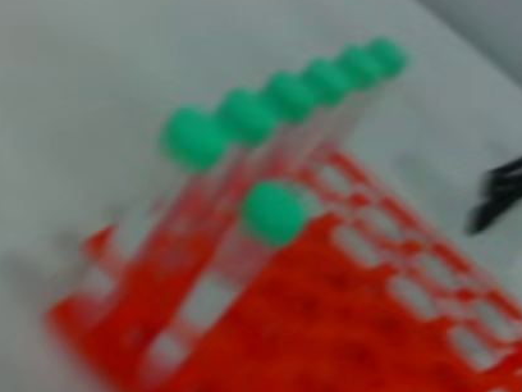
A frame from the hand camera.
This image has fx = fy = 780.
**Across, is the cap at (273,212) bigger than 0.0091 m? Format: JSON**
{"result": true}

